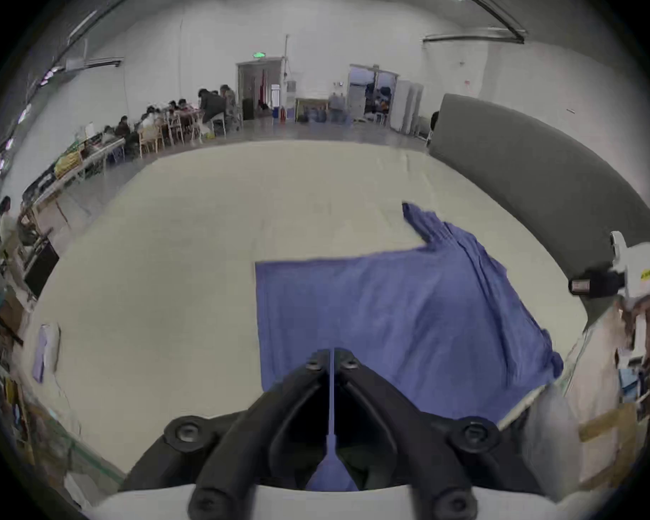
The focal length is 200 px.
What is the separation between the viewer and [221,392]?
0.671 ft

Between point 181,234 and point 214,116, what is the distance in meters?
4.66

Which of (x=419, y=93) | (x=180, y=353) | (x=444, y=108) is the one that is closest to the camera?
(x=180, y=353)

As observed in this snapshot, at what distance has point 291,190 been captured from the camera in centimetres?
59.1

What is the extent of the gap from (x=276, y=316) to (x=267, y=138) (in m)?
4.18

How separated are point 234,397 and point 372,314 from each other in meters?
0.24

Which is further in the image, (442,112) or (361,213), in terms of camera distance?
(442,112)

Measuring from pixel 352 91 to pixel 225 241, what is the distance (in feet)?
25.03

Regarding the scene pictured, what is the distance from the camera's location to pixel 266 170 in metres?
0.71

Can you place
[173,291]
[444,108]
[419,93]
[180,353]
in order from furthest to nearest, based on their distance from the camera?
1. [419,93]
2. [444,108]
3. [173,291]
4. [180,353]

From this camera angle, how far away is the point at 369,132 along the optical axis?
15.622 feet

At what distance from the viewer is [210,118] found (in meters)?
3.24

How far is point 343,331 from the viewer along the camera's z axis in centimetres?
28.5

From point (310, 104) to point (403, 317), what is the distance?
661.4cm

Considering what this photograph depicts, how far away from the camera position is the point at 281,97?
4803 mm

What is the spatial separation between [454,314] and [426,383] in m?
0.15

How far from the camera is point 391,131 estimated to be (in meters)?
5.45

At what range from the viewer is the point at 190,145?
3266 mm

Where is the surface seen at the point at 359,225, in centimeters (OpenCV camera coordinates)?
(8.4, -8.5, 48.4)

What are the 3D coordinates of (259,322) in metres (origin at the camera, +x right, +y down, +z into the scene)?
(-0.098, 0.094, 0.284)

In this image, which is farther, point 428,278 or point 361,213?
point 361,213

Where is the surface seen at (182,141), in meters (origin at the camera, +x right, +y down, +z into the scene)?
(-3.561, -2.937, 3.658)

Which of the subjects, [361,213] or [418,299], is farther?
[361,213]
